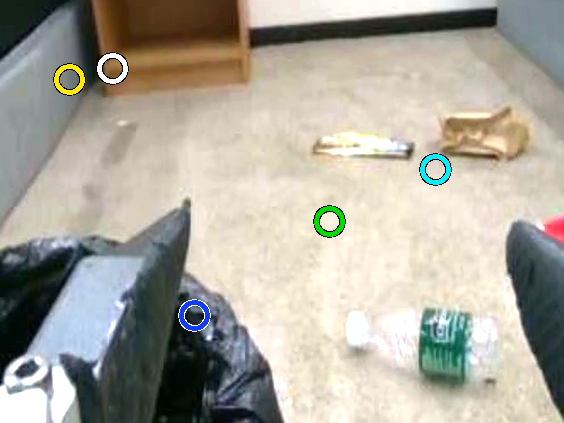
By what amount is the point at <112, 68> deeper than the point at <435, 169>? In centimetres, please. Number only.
47.1

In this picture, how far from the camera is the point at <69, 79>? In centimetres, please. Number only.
144.0

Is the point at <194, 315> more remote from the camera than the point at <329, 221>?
No.

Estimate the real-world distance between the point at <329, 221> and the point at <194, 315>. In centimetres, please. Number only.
69.7

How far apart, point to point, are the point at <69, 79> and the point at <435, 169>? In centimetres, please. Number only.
92.9

